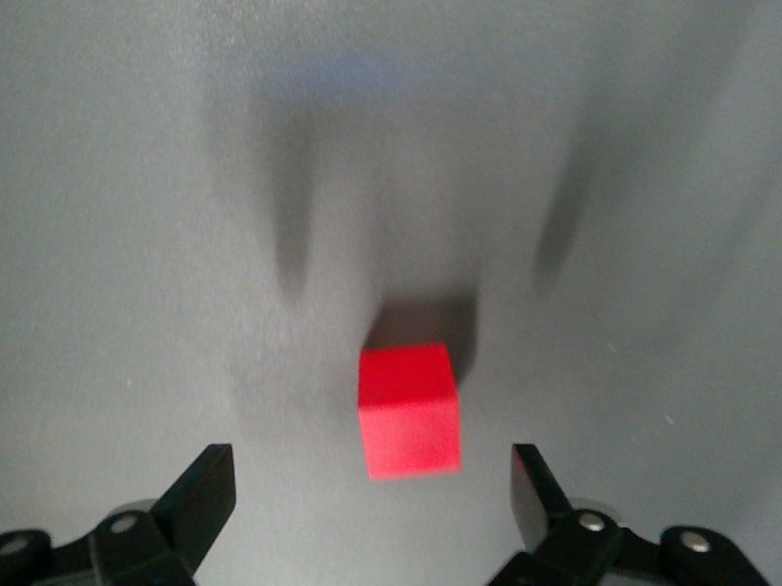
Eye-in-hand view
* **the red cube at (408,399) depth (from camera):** 16 cm
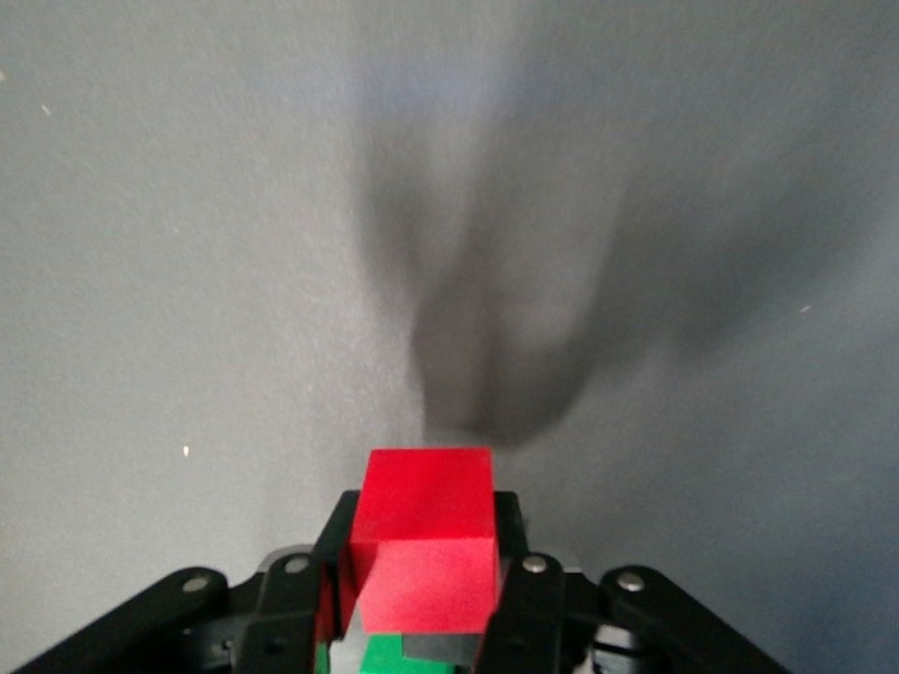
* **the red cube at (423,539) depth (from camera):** 12 cm
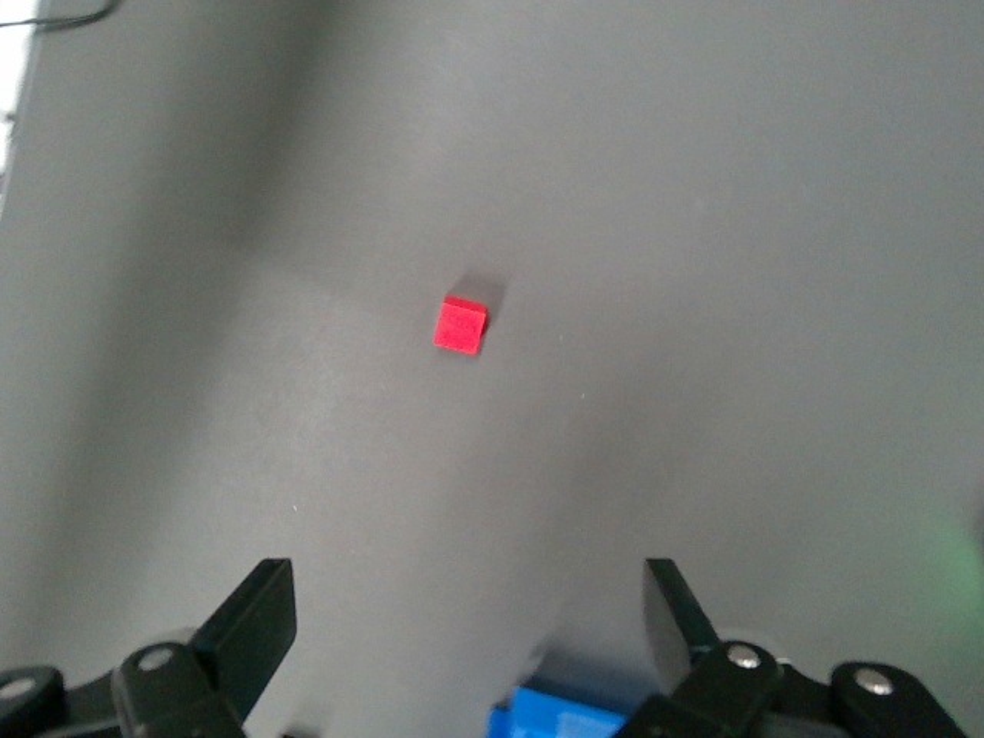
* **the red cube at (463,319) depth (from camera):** 49 cm
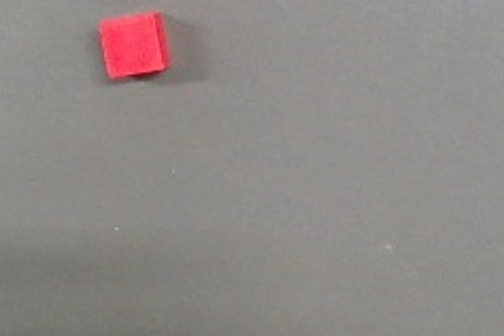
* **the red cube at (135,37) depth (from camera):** 54 cm
